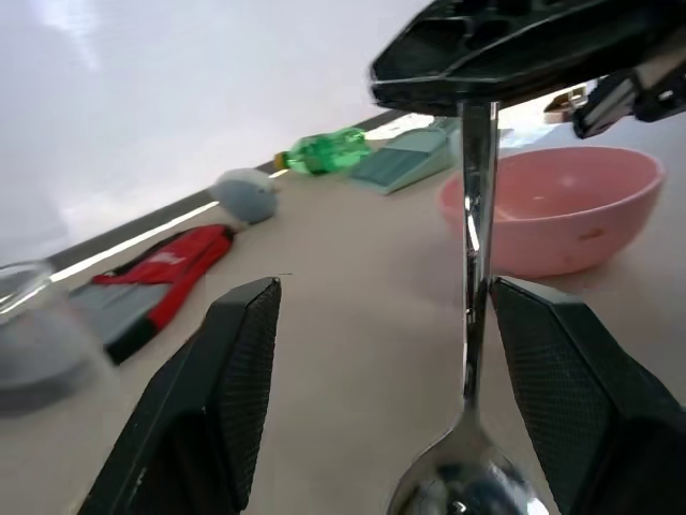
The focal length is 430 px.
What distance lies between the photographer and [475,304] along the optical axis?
10.1 centimetres

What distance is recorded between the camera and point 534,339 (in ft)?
0.261

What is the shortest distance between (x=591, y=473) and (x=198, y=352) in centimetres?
6.3

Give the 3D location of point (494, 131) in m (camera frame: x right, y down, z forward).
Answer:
(0.031, -0.026, 0.086)

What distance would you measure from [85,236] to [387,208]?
1.744 ft

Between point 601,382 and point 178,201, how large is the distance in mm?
822

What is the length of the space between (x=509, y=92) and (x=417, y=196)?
38.6cm

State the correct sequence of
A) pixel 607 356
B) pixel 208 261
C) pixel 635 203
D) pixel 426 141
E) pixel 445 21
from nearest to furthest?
pixel 607 356
pixel 445 21
pixel 635 203
pixel 208 261
pixel 426 141

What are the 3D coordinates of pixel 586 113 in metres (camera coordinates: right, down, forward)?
(0.079, -0.048, 0.137)

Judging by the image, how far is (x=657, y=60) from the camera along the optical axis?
83 mm

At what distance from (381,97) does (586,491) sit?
0.082 meters

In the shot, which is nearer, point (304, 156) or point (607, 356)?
point (607, 356)

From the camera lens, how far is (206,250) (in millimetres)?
446

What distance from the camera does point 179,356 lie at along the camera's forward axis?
68 millimetres

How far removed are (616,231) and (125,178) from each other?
74.1 centimetres

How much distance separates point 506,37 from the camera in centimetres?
8.1

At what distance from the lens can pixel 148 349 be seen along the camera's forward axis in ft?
1.071

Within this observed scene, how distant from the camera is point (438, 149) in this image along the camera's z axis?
52.7 cm

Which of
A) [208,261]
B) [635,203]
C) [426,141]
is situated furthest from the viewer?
[426,141]

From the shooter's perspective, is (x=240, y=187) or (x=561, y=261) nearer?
(x=561, y=261)

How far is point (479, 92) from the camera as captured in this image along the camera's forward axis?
0.084m

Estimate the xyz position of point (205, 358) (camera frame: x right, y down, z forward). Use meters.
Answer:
(-0.022, 0.016, 0.066)

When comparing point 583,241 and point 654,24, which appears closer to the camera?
point 654,24
